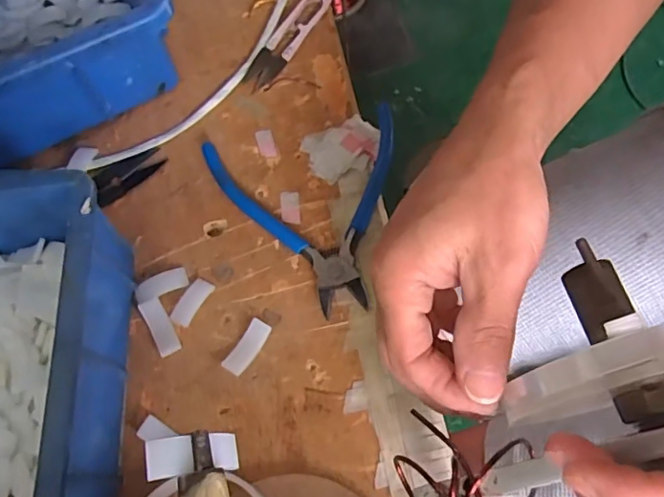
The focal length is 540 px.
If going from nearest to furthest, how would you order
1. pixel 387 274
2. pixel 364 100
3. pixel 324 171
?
pixel 387 274, pixel 324 171, pixel 364 100

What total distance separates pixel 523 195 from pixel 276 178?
0.18 meters

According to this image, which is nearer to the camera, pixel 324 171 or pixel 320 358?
pixel 320 358

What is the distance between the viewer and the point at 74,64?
321 mm

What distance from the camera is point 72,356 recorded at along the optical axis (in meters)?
0.24

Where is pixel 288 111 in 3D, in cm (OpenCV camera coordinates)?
(-3.1, -9.7, 38.1)

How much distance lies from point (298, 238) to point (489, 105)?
139 mm

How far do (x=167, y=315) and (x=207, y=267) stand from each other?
0.124ft

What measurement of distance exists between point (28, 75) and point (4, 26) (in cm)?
15.0

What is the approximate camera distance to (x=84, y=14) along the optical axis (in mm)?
422

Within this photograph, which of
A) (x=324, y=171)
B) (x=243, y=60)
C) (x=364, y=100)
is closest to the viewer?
(x=324, y=171)

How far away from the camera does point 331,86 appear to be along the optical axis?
0.39 m

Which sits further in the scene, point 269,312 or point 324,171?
point 324,171

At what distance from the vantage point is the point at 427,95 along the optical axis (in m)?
1.26

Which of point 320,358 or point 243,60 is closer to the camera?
point 320,358

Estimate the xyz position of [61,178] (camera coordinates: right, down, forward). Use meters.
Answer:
(-0.134, -0.035, 0.268)

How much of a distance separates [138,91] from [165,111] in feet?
0.07

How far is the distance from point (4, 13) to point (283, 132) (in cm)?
25.2

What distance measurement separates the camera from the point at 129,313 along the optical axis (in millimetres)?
325

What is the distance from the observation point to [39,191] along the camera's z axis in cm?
27.2

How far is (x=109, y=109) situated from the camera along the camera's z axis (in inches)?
14.85

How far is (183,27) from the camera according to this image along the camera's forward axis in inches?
16.48

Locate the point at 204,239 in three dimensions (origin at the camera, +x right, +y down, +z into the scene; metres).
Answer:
(-0.081, -0.006, 0.344)
